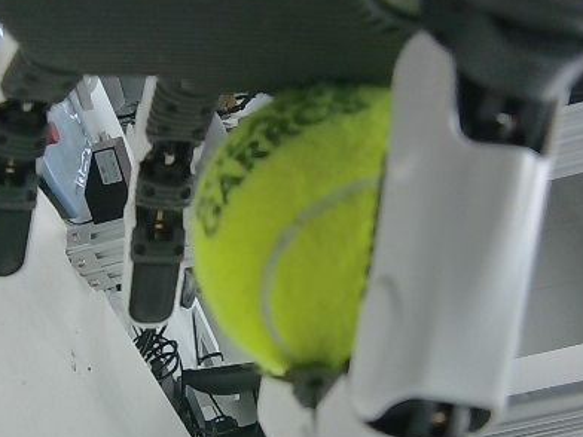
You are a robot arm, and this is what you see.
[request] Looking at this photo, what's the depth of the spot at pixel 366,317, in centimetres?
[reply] 8.3 centimetres.
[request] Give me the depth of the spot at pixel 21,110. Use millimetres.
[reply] 176 millimetres.
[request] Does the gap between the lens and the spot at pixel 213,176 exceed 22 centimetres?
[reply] No.
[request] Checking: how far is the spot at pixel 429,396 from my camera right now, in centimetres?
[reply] 7.8 centimetres.
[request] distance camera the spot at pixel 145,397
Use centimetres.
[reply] 76.4 centimetres.
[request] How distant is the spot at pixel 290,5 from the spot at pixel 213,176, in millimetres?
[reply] 33 millimetres.
